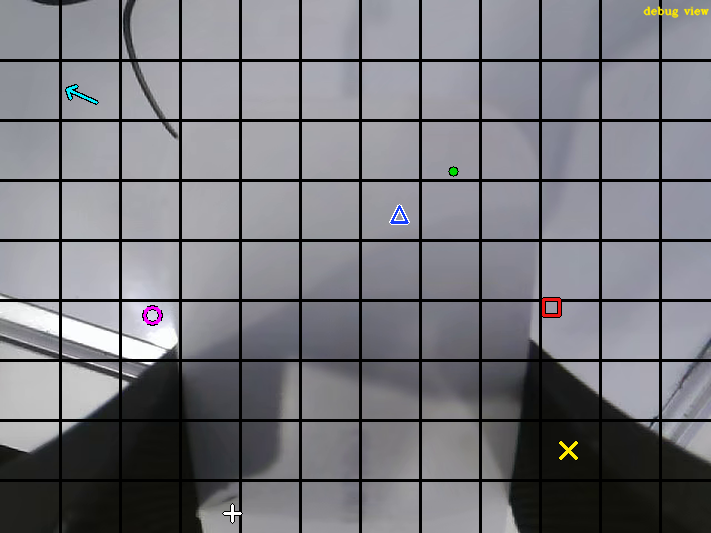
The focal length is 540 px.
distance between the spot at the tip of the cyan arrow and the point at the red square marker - 199 millimetres
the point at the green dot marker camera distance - 90 millimetres
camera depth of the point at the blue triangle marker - 90 millimetres
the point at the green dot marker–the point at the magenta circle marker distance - 170 millimetres
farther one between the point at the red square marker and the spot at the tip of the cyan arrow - The point at the red square marker
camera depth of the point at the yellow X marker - 77 millimetres
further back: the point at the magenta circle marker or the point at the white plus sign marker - The point at the magenta circle marker
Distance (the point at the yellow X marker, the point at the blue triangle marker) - 43 millimetres
